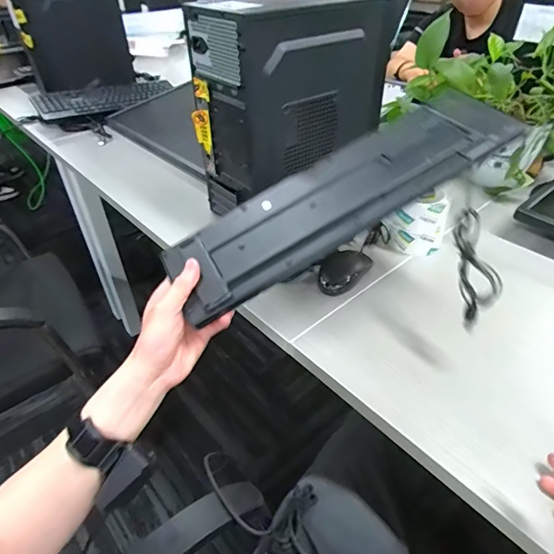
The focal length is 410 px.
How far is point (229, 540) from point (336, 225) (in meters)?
0.895

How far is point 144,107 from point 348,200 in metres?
1.036

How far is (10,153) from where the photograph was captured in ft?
7.469

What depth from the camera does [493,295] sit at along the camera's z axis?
0.456 m

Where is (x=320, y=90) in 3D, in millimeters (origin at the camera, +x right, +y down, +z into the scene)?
(67, -290, 635)

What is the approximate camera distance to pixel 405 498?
42.30 inches

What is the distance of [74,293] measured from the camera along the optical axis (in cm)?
112.8

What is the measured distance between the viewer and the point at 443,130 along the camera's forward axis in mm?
475

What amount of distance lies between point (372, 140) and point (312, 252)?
6.75 inches

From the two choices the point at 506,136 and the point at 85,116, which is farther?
the point at 85,116

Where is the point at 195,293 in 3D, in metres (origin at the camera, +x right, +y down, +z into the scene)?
(-0.087, 0.017, 0.438)

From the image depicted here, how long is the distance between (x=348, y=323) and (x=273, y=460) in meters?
0.699

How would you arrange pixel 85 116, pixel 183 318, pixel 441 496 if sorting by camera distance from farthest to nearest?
pixel 85 116
pixel 441 496
pixel 183 318

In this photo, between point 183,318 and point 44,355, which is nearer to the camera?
point 183,318

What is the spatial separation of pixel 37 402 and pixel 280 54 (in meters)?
1.323

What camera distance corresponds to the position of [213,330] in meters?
0.460

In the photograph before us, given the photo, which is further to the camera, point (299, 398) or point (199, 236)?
point (299, 398)

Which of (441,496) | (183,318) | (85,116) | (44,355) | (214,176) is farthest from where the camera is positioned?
(85,116)

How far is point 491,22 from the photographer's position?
1469 mm

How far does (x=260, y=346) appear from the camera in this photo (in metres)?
1.430

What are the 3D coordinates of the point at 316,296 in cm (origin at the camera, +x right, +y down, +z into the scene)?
(6.2, 3.1, 64.1)

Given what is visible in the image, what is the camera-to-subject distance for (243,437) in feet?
4.210

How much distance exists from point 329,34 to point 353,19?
52mm
